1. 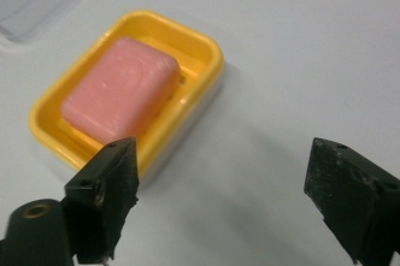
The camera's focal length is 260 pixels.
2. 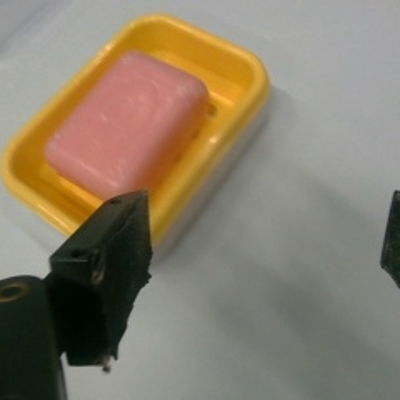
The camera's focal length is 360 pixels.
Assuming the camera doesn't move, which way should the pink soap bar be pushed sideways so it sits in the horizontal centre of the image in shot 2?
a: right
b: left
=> a
